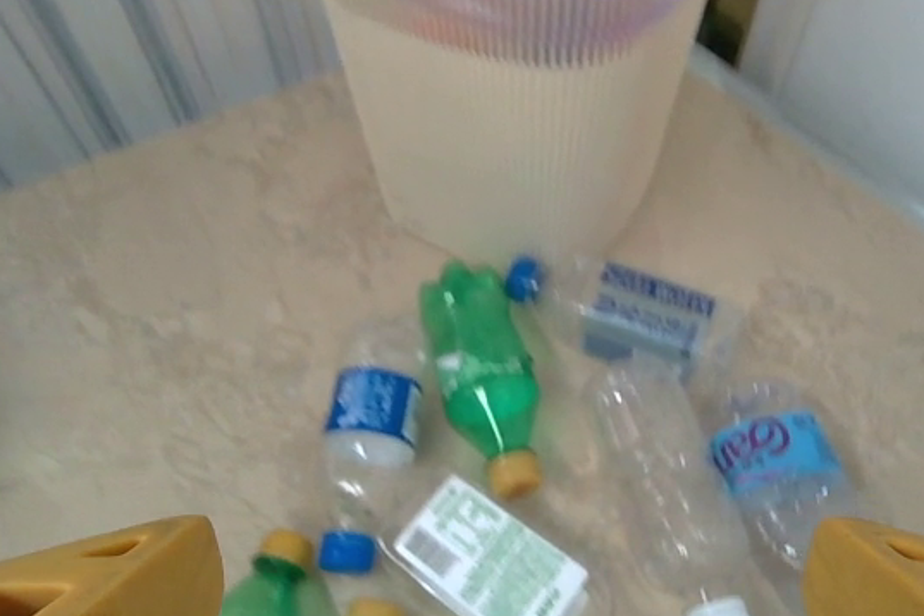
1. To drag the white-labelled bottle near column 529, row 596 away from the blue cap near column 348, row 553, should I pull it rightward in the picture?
yes
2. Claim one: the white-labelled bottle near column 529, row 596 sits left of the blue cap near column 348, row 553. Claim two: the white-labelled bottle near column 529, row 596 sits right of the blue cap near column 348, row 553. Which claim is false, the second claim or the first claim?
the first claim
